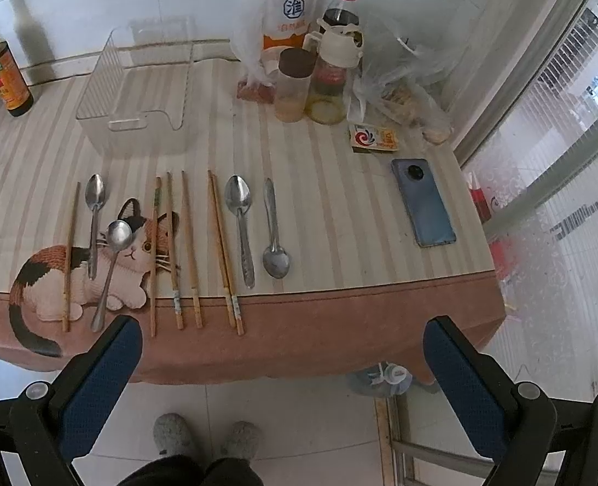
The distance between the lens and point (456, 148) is 708 mm.
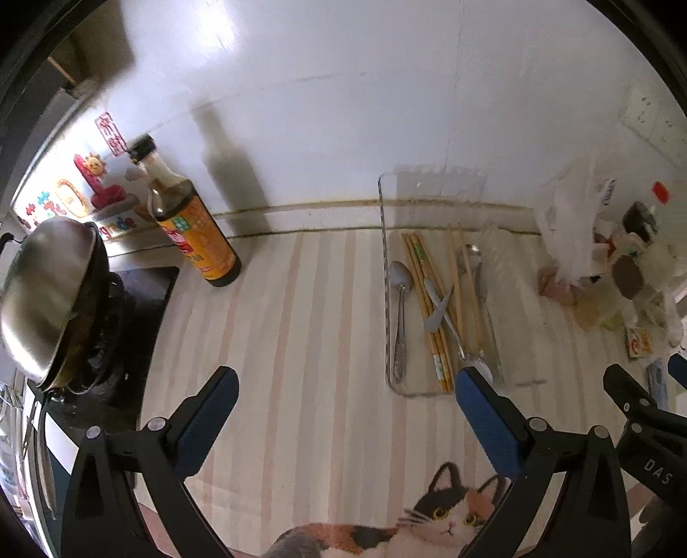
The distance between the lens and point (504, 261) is 340 mm.
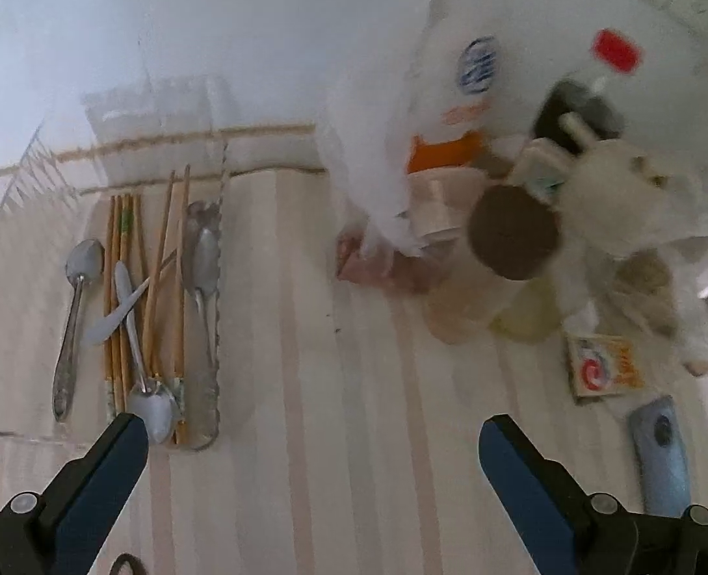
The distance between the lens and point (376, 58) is 221 mm.
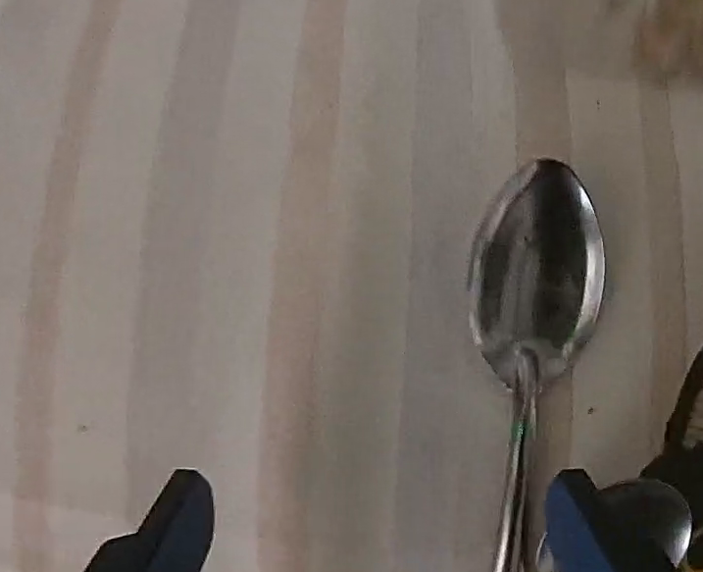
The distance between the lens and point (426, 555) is 141 mm.
